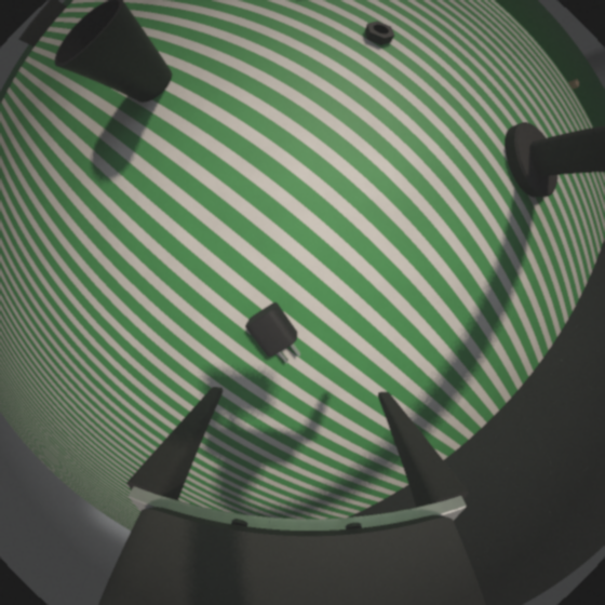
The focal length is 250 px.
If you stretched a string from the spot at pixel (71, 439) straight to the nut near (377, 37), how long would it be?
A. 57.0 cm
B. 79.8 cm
B
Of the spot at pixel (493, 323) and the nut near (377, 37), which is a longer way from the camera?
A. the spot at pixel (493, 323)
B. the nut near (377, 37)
A
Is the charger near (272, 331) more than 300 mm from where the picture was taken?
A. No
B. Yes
A
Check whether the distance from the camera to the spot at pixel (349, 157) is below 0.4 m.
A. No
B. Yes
B
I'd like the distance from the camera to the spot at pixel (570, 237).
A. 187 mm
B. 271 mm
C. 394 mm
A
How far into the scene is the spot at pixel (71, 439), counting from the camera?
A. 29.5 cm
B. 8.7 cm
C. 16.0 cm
A
